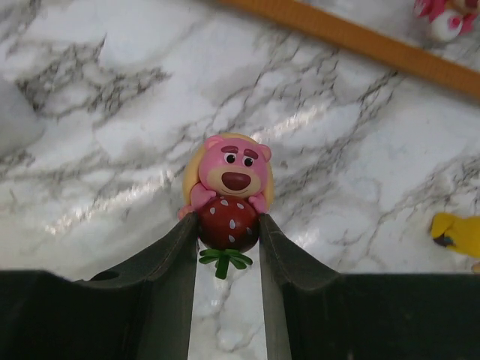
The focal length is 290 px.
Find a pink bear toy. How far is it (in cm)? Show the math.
Location: (230, 165)
Edge pixels: (185, 177), (271, 171)
Size in pixels = √((271 - 185)² + (177 - 171)²) = 86 px
Actual size ≈ 4.7 cm
Distance = focal length · actual size / size in pixels = 290 · 4.7 / 86 = 15.8 cm
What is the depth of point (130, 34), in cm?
23.2
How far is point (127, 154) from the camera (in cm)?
23.2
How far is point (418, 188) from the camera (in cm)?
26.6
